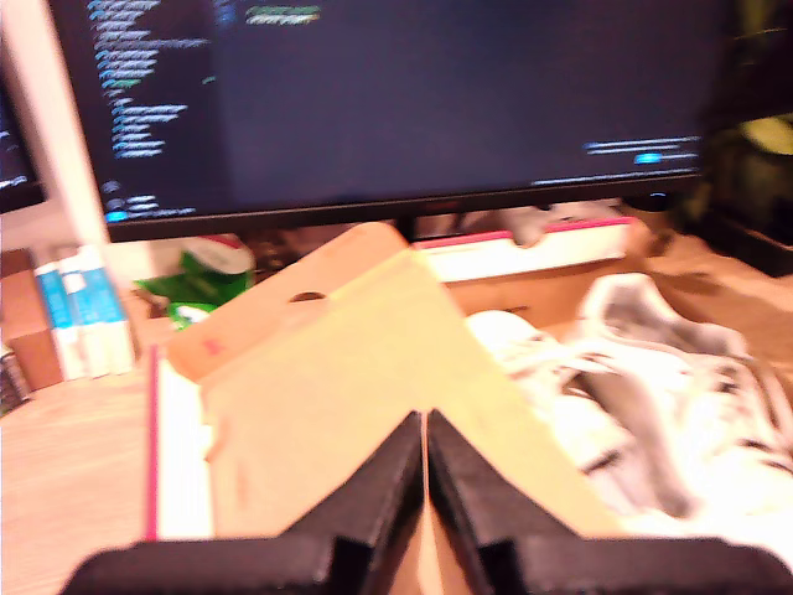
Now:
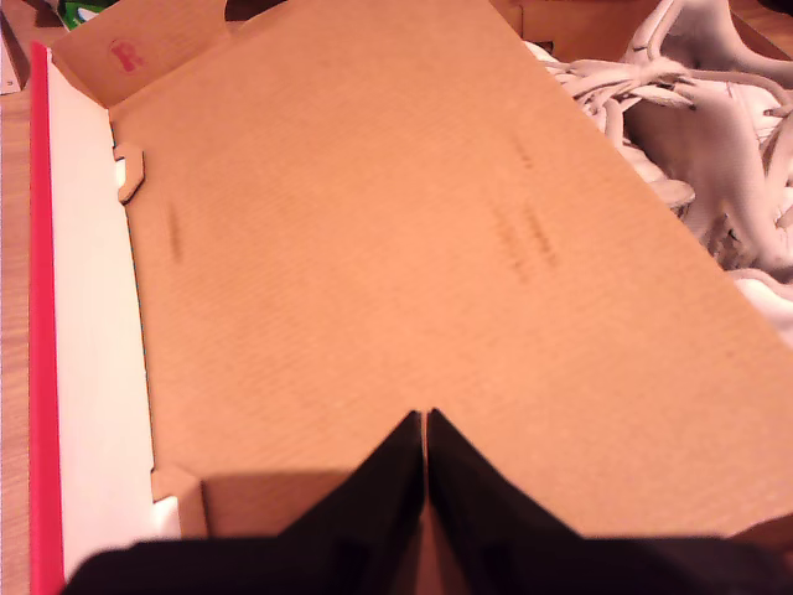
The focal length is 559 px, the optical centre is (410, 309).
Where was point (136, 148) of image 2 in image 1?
[217, 416]
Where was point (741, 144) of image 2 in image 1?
[652, 401]
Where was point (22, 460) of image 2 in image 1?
out of view
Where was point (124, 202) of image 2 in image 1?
[207, 460]
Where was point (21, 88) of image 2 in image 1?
[136, 367]
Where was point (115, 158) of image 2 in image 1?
[203, 423]
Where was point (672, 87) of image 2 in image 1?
[596, 360]
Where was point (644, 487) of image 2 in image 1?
out of view
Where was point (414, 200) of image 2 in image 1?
hidden
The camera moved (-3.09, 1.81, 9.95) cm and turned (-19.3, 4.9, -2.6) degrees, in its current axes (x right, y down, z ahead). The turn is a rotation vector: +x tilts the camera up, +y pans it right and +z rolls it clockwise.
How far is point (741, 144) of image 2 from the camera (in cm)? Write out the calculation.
In image 1: (652, 401)
Lens distortion: small
Corrected for the turn = (652, 401) rotated by (19.3, -4.9, 2.6) degrees = (597, 220)
Disparity in x = 597 − 741 = -144 px
Pixels from centre = 597 − 410 = 187 px
Depth = (focal length × move right − pixels from centre × move ahead) / disparity = (559 × (-3.09) − 187 × 9.95) / (-144) = (-1727.31 − 1860.65) / (-144) = -3587.96 / (-144) = 24.9 cm
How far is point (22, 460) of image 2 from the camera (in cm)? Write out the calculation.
In image 1: out of view, so can't triangulate
Estimated depth ≈ 22.1 cm
